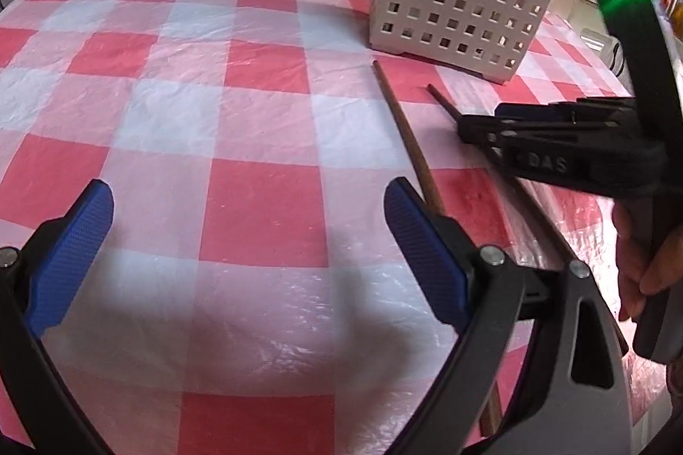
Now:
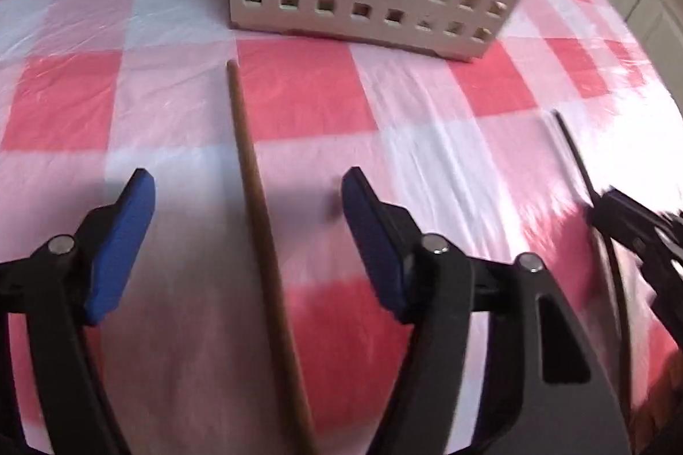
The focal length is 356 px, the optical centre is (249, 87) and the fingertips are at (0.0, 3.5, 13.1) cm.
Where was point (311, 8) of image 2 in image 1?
[418, 39]
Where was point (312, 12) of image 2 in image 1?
[418, 41]
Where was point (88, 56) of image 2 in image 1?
[280, 47]
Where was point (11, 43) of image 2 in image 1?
[208, 30]
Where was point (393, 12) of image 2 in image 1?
[461, 45]
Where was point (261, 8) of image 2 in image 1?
[390, 35]
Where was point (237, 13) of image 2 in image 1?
[375, 37]
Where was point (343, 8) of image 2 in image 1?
[435, 40]
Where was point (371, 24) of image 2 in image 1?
[449, 52]
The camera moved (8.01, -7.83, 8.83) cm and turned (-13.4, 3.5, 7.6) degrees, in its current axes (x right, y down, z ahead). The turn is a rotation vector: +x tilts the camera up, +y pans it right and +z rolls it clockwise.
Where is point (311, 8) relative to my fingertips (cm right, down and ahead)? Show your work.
In image 1: (418, 39)
Lens distortion: too large to triangulate
Depth ≈ 16.1 cm
Right of the camera ≈ 2.9 cm
Down from the camera ≈ -3.7 cm
Offset = (right, down, depth) − fingertips = (2.9, -3.7, 16.1) − (0.0, 3.5, 13.1) = (2.9, -7.2, 3.0) cm
Would the fingertips close on that exact spot? no
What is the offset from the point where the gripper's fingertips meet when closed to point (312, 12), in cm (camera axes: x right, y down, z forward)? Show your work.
In image 1: (418, 41)
Lens distortion: too large to triangulate
Depth ≈ 16.2 cm
Right of the camera = (x − centre x) × depth / focal length = (312 − 249) × 16.2 / 356 = 2.9 cm
Down from the camera = (y − centre y) × depth / focal length = (12 − 87) × 16.2 / 356 = -3.4 cm
Offset = (right, down, depth) − fingertips = (2.9, -3.4, 16.2) − (0.0, 3.5, 13.1) = (2.9, -6.9, 3.1) cm
Would the fingertips close on that exact spot? no
